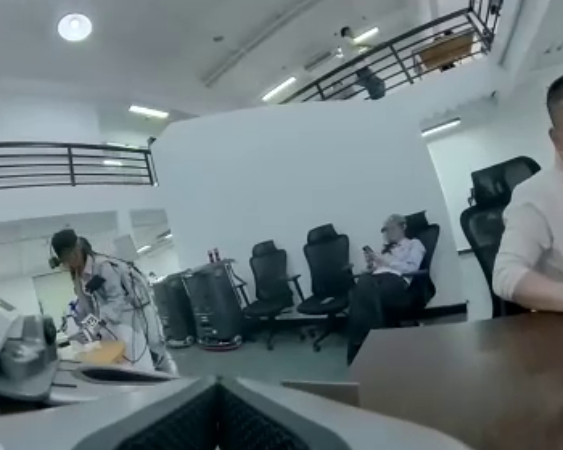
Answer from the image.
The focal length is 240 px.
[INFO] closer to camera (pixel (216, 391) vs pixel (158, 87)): Pixel (216, 391)
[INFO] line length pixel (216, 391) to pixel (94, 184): 4.55 m
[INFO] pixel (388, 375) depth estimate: 0.43 m
